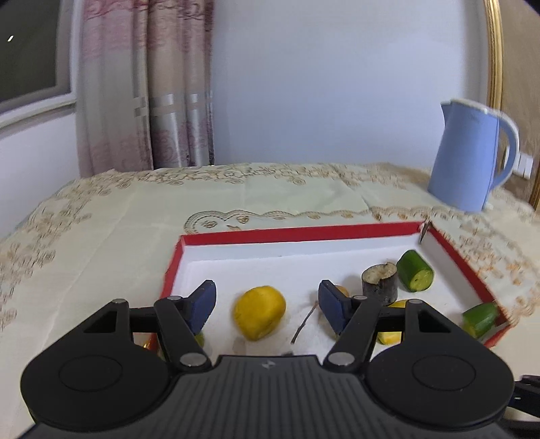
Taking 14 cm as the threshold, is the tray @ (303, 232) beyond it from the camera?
Yes.
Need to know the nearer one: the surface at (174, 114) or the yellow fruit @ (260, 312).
The yellow fruit @ (260, 312).
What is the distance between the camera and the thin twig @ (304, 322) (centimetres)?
21.1 cm.
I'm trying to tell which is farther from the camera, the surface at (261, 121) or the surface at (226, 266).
The surface at (261, 121).
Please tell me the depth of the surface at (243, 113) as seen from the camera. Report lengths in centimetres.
114.1 cm.
